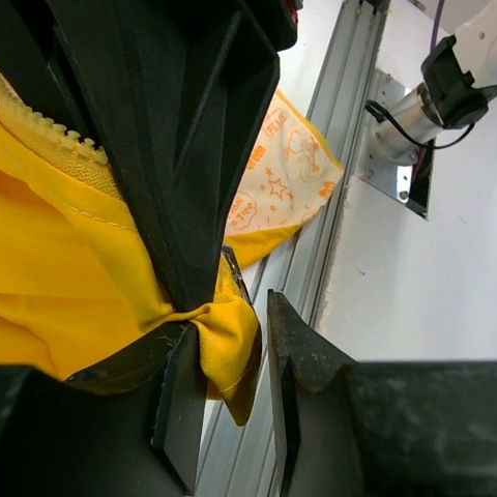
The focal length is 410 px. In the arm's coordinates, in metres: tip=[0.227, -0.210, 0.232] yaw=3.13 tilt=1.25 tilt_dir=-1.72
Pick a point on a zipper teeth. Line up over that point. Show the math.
Zipper teeth: pixel (54, 132)
Where the gripper would land: (148, 357)
Offset right in the image: about -0.063 m
Offset up in the image: about 0.023 m
Image right, in the arm's axes = (cos(yaw), sin(yaw)) = (cos(3.13), sin(3.13)) = (-1.000, 0.012)
Image up, in the arm's axes = (-sin(yaw), cos(yaw)) = (-0.012, -1.000)
Move = offset right * image right + offset up * image up = -0.063 * (-1.000, 0.012) + 0.023 * (-0.012, -1.000) = (0.063, -0.024) m
Goal = tip + move = (0.227, -0.210) + (0.063, -0.024) = (0.290, -0.234) m
Distance to move = sqrt(0.063^2 + (-0.024)^2) = 0.067 m
Lined up to begin with (within 0.02 m)? 0.067 >= 0.02, so no
